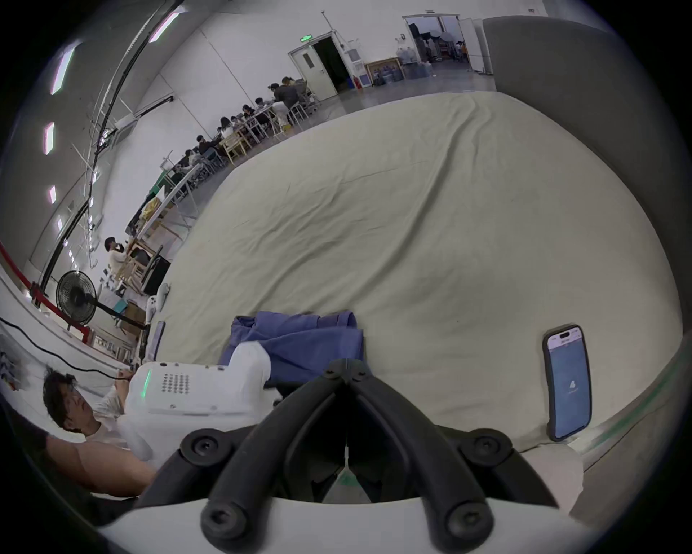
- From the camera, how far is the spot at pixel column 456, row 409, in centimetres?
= 19.5
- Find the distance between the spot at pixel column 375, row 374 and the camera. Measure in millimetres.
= 258
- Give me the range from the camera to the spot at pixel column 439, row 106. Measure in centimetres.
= 64.7
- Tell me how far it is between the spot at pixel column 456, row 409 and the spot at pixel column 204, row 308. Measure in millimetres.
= 624
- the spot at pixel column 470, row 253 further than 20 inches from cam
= No.
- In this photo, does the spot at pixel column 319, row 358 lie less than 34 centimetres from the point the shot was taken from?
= Yes.
